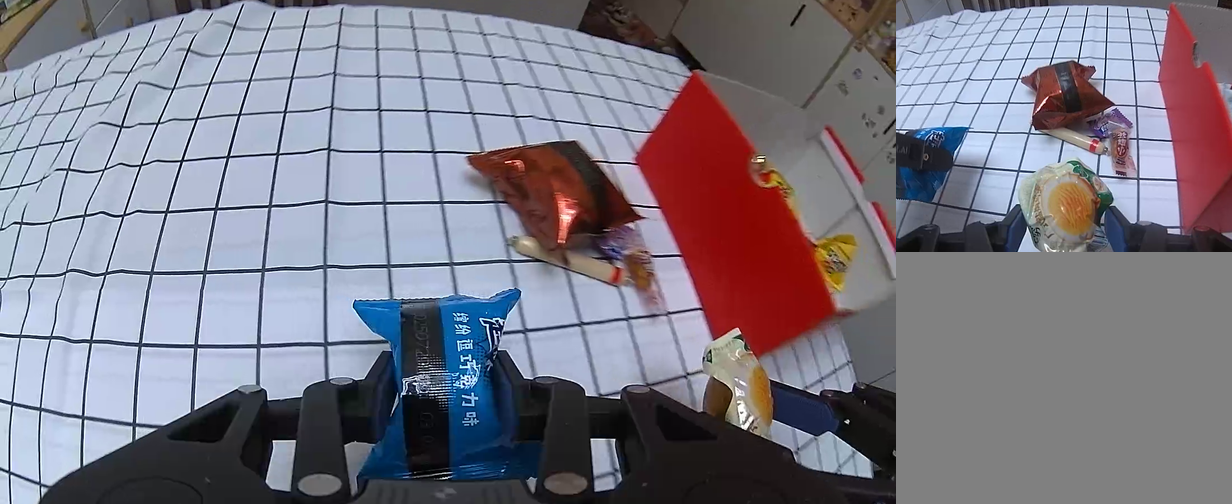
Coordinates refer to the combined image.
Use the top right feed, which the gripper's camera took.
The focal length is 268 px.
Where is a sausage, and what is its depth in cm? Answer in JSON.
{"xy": [1078, 140], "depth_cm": 26.1}
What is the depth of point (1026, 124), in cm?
29.3
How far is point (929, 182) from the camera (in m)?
0.197
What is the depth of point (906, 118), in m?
0.324
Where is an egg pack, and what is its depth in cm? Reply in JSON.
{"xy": [1067, 209], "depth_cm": 12.2}
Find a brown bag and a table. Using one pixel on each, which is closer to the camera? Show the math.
Brown bag: at (1065, 95), depth: about 24.4 cm
Table: at (965, 84), depth: about 35.0 cm
Compare the depths: 24.4 < 35.0
Answer: brown bag
